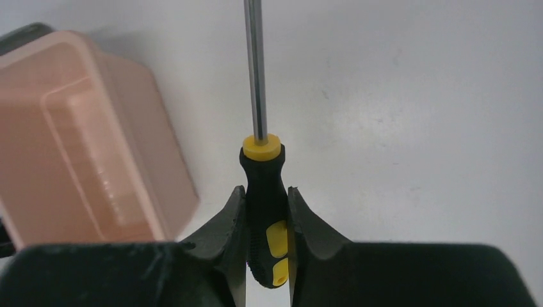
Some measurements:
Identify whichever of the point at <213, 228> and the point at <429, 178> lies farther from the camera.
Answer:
point at <429, 178>
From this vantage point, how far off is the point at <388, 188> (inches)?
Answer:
16.0
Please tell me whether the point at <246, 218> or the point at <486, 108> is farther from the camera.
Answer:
point at <486, 108>
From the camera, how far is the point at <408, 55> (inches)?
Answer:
14.4
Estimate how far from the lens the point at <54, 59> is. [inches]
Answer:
13.5
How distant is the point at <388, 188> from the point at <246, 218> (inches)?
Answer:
13.4
